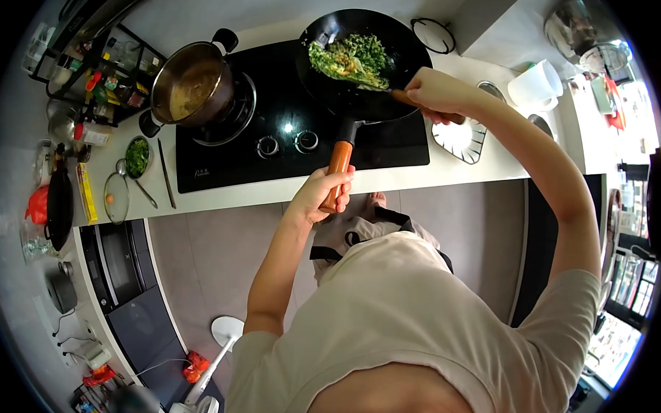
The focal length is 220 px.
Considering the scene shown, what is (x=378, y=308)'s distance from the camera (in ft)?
0.689

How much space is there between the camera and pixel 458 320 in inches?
6.65

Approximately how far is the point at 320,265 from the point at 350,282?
0.228m

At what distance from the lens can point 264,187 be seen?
0.556m

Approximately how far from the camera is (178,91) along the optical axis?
0.438 meters

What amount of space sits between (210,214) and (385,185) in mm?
1238

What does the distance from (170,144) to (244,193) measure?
32.9 cm

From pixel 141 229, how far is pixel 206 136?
4.585ft

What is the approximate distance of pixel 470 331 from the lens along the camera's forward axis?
0.506 feet

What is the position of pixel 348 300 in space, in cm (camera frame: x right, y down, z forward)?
(2.1, 10.6, 23.8)

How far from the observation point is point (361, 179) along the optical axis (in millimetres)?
595

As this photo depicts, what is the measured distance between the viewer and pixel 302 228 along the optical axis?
370mm

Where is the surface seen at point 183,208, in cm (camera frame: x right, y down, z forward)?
(-45.2, 0.8, 58.5)

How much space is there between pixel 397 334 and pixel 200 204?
61.8cm

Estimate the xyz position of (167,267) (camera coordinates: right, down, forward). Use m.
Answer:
(-1.296, 0.490, 1.395)

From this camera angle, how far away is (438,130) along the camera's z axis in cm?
57.0

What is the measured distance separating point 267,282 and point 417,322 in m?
0.259

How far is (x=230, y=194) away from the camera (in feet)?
1.874
